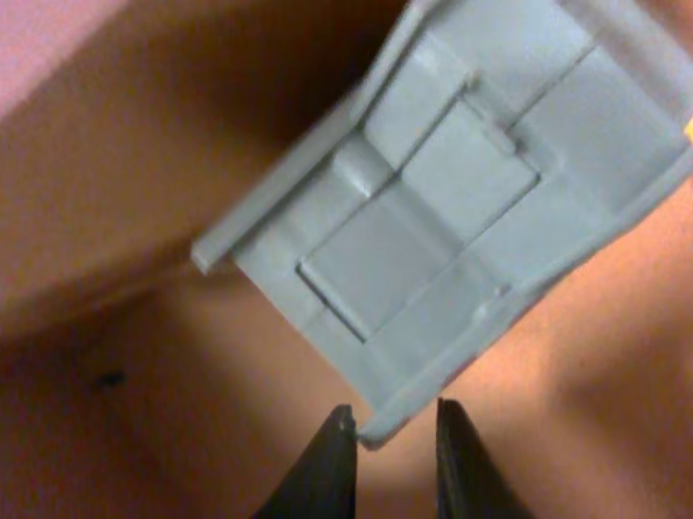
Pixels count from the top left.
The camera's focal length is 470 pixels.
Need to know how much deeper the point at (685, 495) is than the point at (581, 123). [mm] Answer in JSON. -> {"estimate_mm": 66}
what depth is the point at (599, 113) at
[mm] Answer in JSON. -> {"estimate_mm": 65}
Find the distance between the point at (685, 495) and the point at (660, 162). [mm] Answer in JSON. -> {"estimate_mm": 122}
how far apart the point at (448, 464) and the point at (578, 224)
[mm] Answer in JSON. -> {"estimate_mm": 41}
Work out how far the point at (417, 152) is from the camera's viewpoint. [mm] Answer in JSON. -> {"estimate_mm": 74}
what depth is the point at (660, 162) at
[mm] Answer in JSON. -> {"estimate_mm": 63}
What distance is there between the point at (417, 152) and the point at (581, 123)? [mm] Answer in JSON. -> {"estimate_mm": 25}
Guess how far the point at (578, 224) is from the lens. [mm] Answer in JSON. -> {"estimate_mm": 67}
